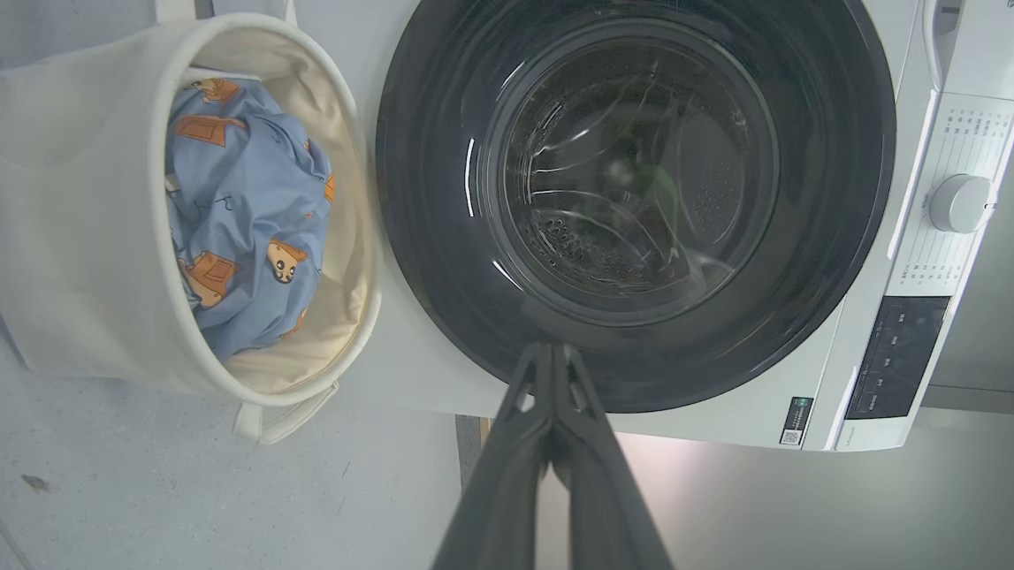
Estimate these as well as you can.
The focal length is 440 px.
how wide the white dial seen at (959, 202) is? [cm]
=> Around 5.5 cm, I'd say.
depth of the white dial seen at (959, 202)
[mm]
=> That's 417 mm.
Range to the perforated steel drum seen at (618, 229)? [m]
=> I'd say 0.494 m.
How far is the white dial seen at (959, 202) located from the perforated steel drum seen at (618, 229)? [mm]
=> About 337 mm, straight-line.
